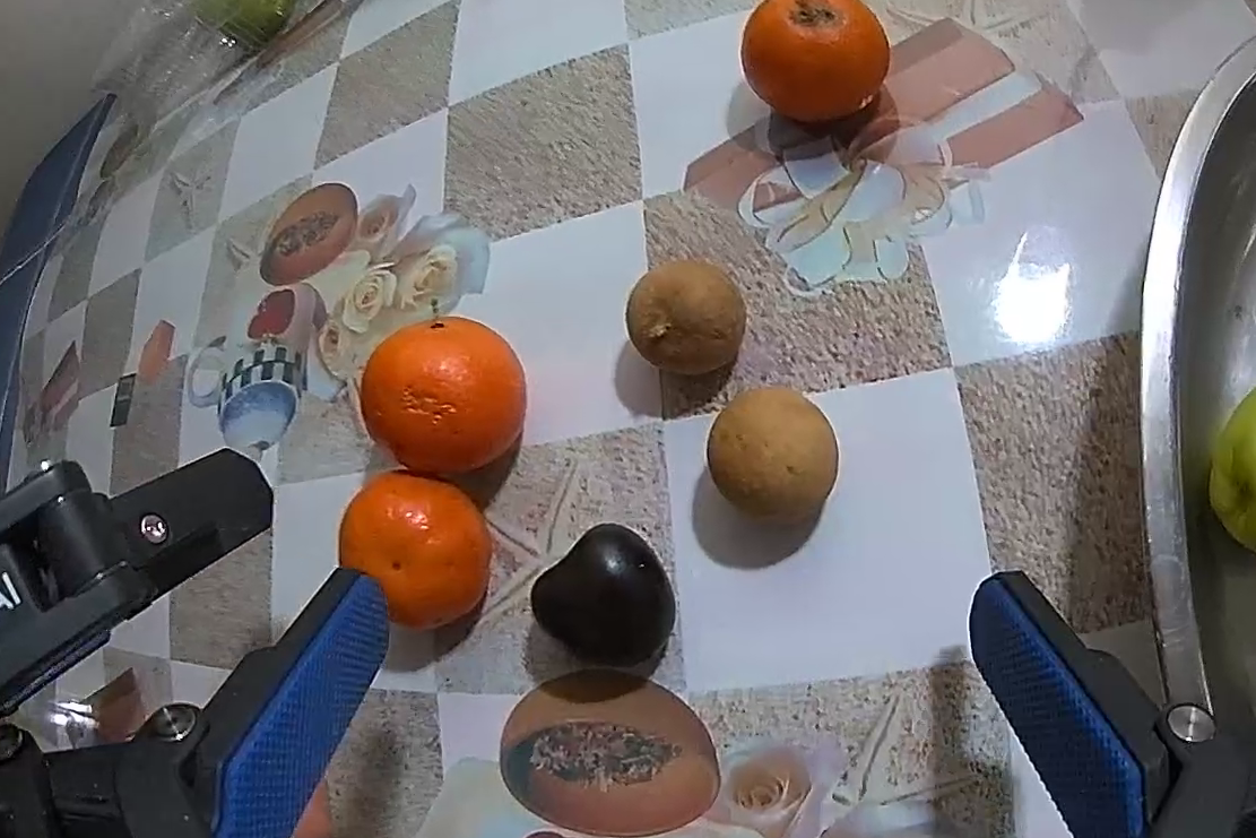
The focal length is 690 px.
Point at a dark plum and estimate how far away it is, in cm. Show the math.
Position in the image: (603, 596)
Edges: (563, 555), (665, 654)
Span in pixels = √((665 − 563)² + (654 − 555)²) = 142 px
Real span ≈ 2.8 cm
Distance = focal length × real span / span in pixels = 690 × 2.8 / 142 = 13.6 cm
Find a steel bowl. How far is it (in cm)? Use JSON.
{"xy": [1175, 234], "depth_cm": 10.1}
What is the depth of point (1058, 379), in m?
0.131
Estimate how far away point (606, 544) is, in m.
0.131
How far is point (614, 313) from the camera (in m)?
0.170
